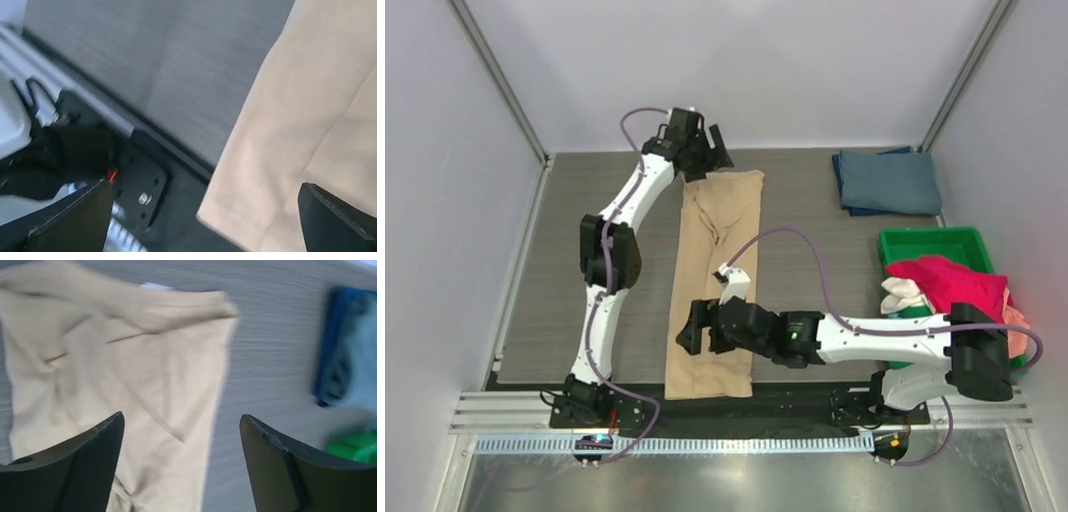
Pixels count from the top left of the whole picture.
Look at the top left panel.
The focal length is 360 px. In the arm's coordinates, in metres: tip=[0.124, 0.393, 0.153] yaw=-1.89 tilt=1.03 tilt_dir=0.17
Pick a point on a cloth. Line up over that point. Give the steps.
Cloth: pixel (374, 95)
Going straight down, the gripper lands at: (323, 174)
Gap right in the image ≈ 0.034 m
Gap up in the image ≈ 0.053 m
Image right, in the arm's axes = (cos(yaw), sin(yaw)) = (cos(-1.89), sin(-1.89)) = (-0.314, -0.949)
Image up, in the arm's axes = (-sin(yaw), cos(yaw)) = (0.949, -0.314)
Move = gap right × image right + gap up × image up = 0.034 × (-0.314, -0.949) + 0.053 × (0.949, -0.314) = (0.040, -0.049) m
Goal = tip + move = (0.124, 0.393) + (0.040, -0.049) = (0.164, 0.344) m
Length of the move = √(0.040² + (-0.049)²) = 0.063 m
Lined up already (within 0.02 m)? 0.063 ≥ 0.02, so no
